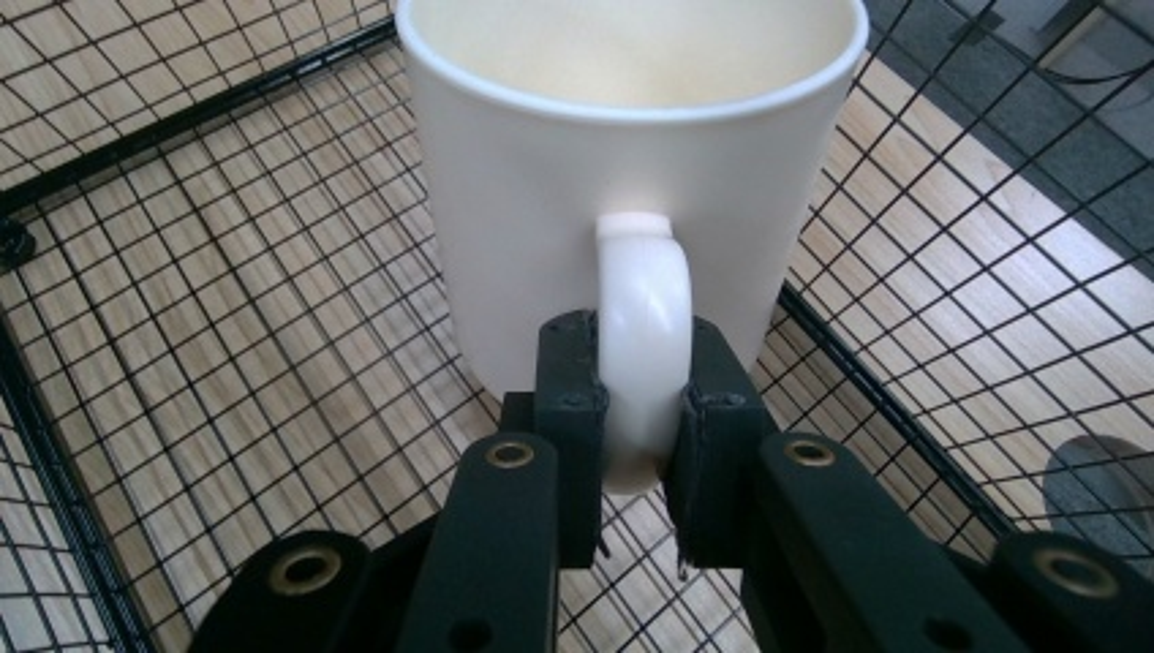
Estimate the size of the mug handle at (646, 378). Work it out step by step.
Real size: about 4.1 cm
Opposite edges: (643, 212), (649, 485)
Size in pixels = sqrt((649 - 643)^2 + (485 - 212)^2) = 273 px
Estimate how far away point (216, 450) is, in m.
0.166
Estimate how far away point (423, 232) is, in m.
0.196
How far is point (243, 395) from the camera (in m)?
0.172
